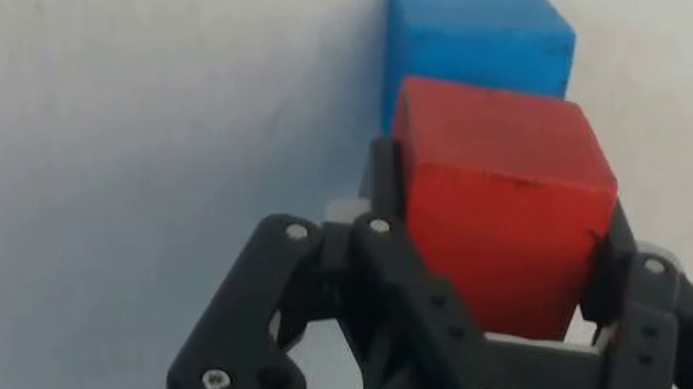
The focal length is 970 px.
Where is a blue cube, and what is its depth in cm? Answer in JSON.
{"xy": [477, 44], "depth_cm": 28.2}
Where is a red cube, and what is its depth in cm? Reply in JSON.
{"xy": [503, 223], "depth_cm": 21.1}
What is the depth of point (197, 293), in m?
0.380
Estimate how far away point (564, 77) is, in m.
0.291
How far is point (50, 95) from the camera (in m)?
0.331
